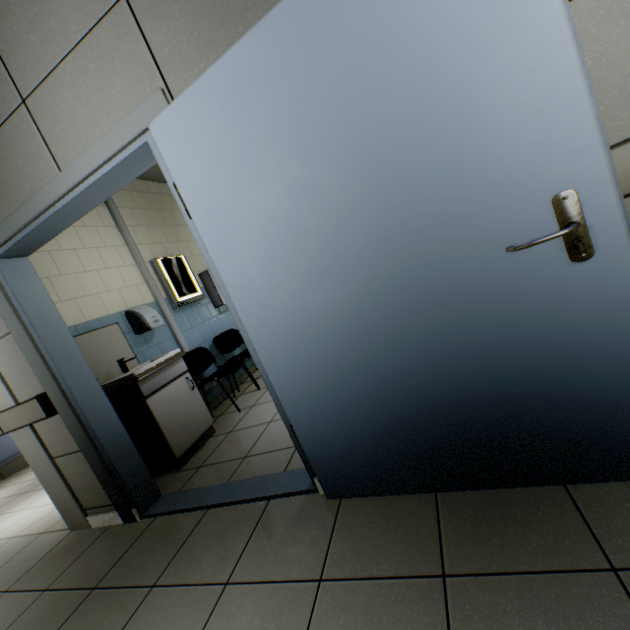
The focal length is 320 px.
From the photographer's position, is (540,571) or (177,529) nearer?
(540,571)

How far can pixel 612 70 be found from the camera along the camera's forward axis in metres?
1.02

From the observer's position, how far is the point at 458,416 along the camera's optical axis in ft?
4.23

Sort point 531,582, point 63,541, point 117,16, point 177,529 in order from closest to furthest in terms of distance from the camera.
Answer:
1. point 531,582
2. point 117,16
3. point 177,529
4. point 63,541

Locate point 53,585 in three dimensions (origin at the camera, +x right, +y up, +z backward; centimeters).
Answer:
(-169, -174, -203)

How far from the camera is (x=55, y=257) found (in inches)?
121

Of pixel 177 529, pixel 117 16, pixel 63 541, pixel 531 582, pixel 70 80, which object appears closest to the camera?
pixel 531 582

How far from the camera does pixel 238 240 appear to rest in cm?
141

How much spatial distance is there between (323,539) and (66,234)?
3653mm

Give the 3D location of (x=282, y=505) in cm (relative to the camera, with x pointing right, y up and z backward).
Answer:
(-19, -111, -183)

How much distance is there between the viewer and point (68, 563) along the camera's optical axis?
7.21ft

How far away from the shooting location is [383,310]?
4.17 feet

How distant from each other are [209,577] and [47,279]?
9.53 ft

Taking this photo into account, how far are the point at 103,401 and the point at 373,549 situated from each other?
213 cm

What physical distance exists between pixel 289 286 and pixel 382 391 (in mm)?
611

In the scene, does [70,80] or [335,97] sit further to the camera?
[70,80]

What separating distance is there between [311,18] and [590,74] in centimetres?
94

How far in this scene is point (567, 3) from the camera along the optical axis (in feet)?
2.90

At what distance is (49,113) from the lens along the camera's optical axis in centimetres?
165

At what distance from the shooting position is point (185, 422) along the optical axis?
3049mm

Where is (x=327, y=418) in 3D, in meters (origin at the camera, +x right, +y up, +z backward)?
(0.06, -0.50, -1.53)

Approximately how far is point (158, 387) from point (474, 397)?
2681 millimetres

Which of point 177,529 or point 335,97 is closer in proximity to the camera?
point 335,97
